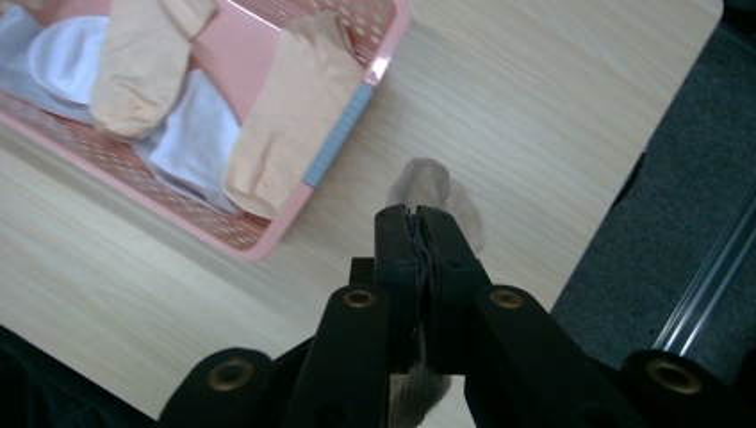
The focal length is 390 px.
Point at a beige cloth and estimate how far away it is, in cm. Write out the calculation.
Position in the image: (316, 74)
Edges: (237, 203), (340, 23)
Span in the image = √((340 - 237)² + (203 - 23)²) = 207 px
True span ≈ 17.0 cm
Depth = focal length × true span / span in the image = 390 × 17.0 / 207 = 32.0 cm
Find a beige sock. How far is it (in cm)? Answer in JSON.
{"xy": [154, 27], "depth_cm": 32.4}
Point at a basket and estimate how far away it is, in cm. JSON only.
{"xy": [245, 25], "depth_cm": 34.1}
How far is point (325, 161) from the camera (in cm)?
25.6
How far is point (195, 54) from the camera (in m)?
0.34
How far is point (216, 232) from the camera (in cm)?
26.1
